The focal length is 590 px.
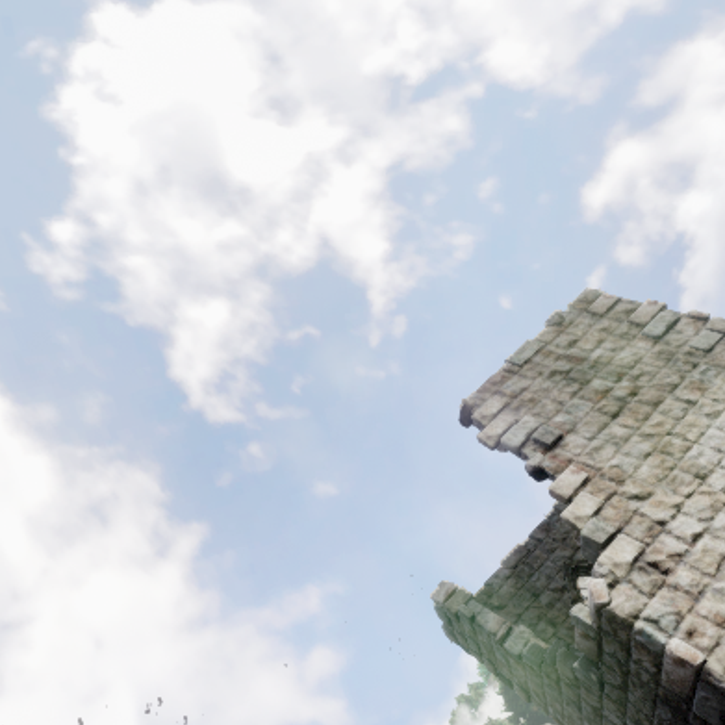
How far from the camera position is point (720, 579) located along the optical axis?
271 inches

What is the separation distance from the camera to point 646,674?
7139mm

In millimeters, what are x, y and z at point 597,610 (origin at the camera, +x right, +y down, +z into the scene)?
(3019, 3207, 7095)

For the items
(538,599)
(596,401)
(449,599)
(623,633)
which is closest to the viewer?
(623,633)

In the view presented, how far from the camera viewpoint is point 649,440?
8878mm

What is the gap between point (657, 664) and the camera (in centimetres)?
679

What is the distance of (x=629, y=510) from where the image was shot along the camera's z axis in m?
8.00

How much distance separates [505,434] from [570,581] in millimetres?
5703

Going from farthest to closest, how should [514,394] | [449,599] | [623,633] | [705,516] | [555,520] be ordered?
[555,520] → [449,599] → [514,394] → [705,516] → [623,633]

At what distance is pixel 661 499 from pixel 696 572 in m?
1.19

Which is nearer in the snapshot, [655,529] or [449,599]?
[655,529]

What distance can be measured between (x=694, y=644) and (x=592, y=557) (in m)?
1.75

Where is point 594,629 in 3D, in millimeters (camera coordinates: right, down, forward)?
(3144, 3643, 7477)

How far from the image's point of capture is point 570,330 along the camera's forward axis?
11.5 m

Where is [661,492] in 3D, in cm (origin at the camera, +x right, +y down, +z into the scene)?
(426, 190, 810)

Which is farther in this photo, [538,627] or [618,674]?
[538,627]

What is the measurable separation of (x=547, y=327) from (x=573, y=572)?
19.8ft

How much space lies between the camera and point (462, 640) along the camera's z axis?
12.5 meters

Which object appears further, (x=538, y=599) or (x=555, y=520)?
(x=555, y=520)

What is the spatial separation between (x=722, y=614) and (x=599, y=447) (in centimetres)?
303

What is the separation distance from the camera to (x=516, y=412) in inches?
400

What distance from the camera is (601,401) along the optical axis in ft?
32.2

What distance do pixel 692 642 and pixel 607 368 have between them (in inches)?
201
